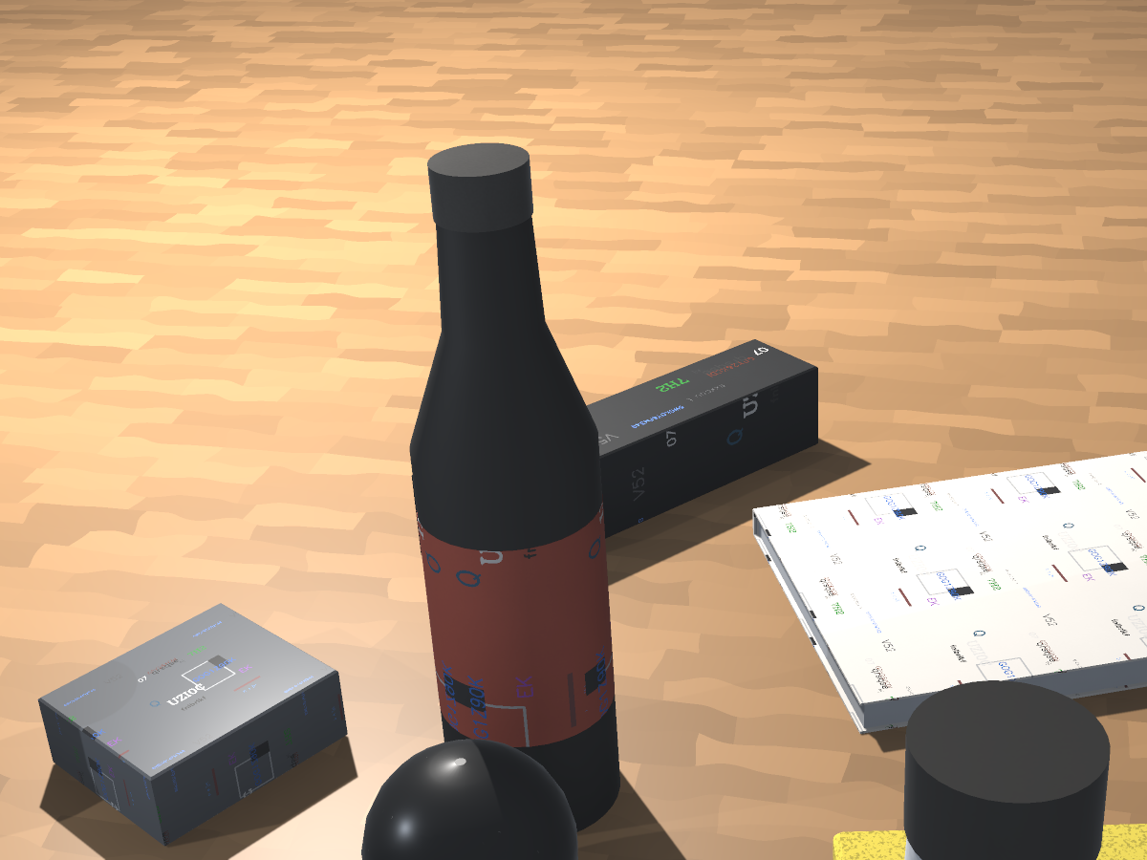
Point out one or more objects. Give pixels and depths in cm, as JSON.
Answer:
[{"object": "box", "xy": [193, 720], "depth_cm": 62.7}]

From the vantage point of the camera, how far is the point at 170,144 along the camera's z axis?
1310mm

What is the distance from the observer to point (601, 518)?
574mm

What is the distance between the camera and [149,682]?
0.650m

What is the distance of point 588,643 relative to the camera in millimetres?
580

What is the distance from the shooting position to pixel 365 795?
2.073 feet

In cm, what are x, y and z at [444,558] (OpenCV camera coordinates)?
(-4.0, 4.0, 56.1)

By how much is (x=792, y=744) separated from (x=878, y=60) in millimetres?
860

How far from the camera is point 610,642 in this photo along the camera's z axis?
59.7 cm

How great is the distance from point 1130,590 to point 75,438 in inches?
20.07

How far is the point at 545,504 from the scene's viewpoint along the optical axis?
21.53 inches

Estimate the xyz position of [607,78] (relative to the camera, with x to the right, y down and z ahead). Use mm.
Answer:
(26, -273, 1389)

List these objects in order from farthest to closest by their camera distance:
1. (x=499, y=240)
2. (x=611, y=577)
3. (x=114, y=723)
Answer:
1. (x=611, y=577)
2. (x=114, y=723)
3. (x=499, y=240)

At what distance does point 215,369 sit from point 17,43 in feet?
2.550

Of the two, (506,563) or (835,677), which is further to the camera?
(835,677)

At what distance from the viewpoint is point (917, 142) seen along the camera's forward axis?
3.973 ft

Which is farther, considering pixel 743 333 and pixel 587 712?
pixel 743 333

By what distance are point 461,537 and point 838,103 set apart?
2.703 feet
